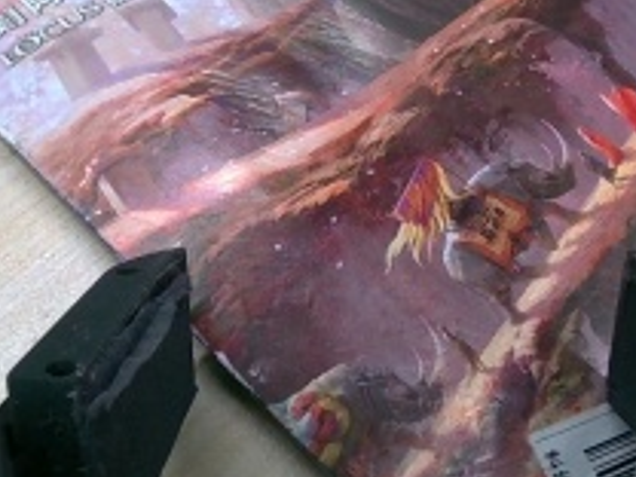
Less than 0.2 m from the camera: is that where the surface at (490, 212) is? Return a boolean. True
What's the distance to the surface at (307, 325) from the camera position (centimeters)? Around 10.4 cm.
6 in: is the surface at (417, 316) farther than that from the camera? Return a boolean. False
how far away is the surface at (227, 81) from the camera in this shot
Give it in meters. Around 0.128 m.
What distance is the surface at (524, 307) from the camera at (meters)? Around 0.107 m.
